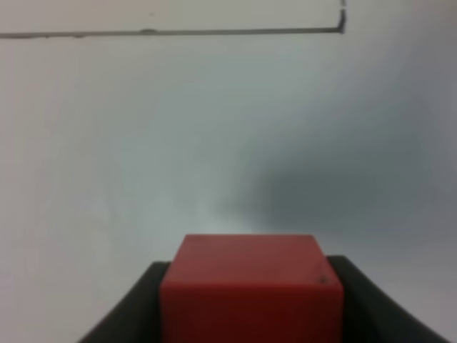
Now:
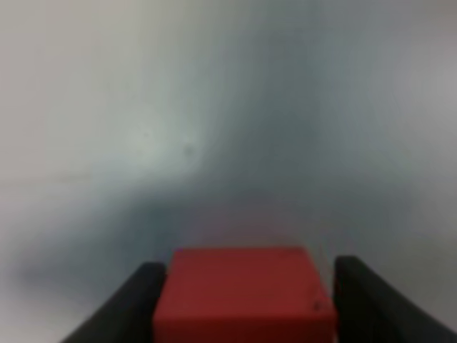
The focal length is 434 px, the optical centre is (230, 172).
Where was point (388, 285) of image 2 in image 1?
on the gripper
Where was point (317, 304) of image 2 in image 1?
on the gripper
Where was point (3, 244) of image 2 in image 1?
out of view
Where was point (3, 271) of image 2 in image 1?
out of view
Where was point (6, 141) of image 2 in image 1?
out of view
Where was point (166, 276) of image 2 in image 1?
on the gripper
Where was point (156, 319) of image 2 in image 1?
on the gripper
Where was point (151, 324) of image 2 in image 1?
on the gripper
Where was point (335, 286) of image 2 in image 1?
on the gripper
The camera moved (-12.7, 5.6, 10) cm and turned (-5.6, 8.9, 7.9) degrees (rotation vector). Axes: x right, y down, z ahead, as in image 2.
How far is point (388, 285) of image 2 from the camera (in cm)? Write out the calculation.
Same point in image 1: it moves with the camera, so can't triangulate
Depth ≈ 9.8 cm
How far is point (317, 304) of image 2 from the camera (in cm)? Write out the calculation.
Same point in image 1: it moves with the camera, so can't triangulate
Depth ≈ 9.7 cm
